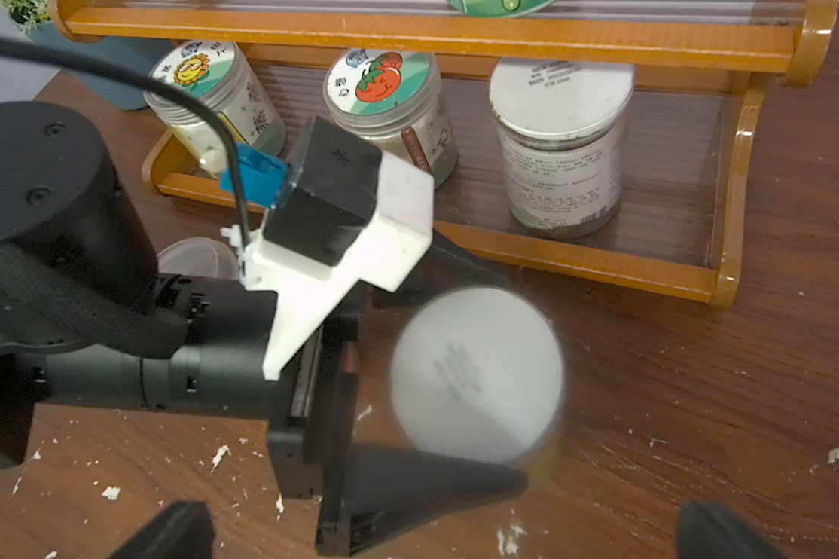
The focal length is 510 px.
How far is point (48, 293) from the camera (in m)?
0.152
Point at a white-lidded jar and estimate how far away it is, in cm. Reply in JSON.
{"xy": [475, 387], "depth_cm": 23.9}
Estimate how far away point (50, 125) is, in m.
0.163
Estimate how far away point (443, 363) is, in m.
0.249
